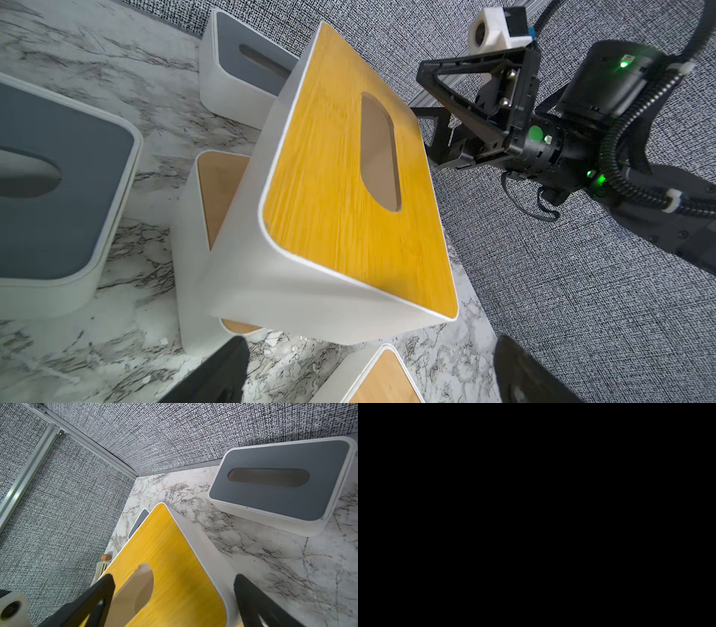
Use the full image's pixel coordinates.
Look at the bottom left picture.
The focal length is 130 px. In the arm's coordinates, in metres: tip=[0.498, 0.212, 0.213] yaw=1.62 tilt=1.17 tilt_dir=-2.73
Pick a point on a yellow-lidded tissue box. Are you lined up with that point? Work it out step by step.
Yellow-lidded tissue box: at (170, 558)
Going straight down, the gripper lands at: (184, 584)
Error right in the image: about -0.014 m
Error up in the image: about 0.022 m
Image right, in the arm's axes = (cos(yaw), sin(yaw)) = (cos(1.62), sin(1.62)) = (-0.049, 0.999)
Image up, in the arm's axes = (-sin(yaw), cos(yaw)) = (-0.999, -0.049)
Move = error right * image right + error up * image up = -0.014 * (-0.049, 0.999) + 0.022 * (-0.999, -0.049) = (-0.021, -0.015) m
New position = tip + move = (0.498, 0.212) + (-0.021, -0.015) = (0.477, 0.197) m
Length of the move = sqrt((-0.021)^2 + (-0.015)^2) = 0.026 m
Lined up (within 0.02 m)? 0.026 >= 0.02, so no
